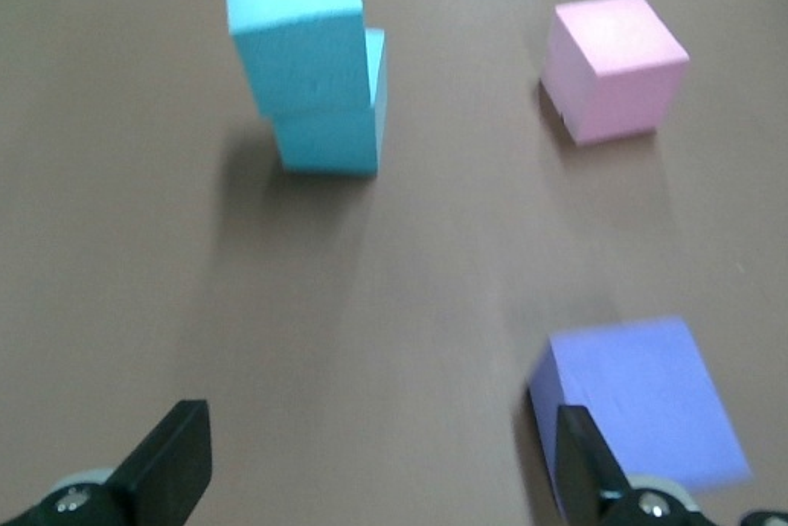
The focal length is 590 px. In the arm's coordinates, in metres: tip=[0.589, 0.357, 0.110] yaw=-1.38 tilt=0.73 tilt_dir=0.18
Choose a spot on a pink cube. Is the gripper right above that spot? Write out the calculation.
Pink cube: at (615, 61)
Going straight down, the gripper lands at: (401, 491)
Offset right in the picture: about 0.122 m
Offset up in the picture: about 0.215 m
Picture right, in the arm's axes = (cos(yaw), sin(yaw)) = (cos(-1.38), sin(-1.38)) = (0.190, -0.982)
Picture up, in the arm's axes = (-sin(yaw), cos(yaw)) = (0.982, 0.190)
Move = offset right * picture right + offset up * picture up = 0.122 * (0.190, -0.982) + 0.215 * (0.982, 0.190) = (0.234, -0.079) m
Goal = tip + move = (0.589, 0.357) + (0.234, -0.079) = (0.823, 0.278) m
Distance to move = sqrt(0.234^2 + (-0.079)^2) = 0.247 m
Lined up (within 0.02 m)? 0.247 >= 0.02, so no
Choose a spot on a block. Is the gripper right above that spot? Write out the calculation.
Block: at (296, 28)
Going straight down, the gripper lands at: (401, 491)
Offset right in the picture: about -0.047 m
Offset up in the picture: about 0.175 m
Picture right, in the arm's axes = (cos(yaw), sin(yaw)) = (cos(-1.38), sin(-1.38)) = (0.190, -0.982)
Picture up, in the arm's axes = (-sin(yaw), cos(yaw)) = (0.982, 0.190)
Move = offset right * picture right + offset up * picture up = -0.047 * (0.190, -0.982) + 0.175 * (0.982, 0.190) = (0.163, 0.079) m
Goal = tip + move = (0.589, 0.357) + (0.163, 0.079) = (0.752, 0.436) m
Distance to move = sqrt(0.163^2 + 0.079^2) = 0.181 m
Lined up (within 0.02 m)? 0.181 >= 0.02, so no
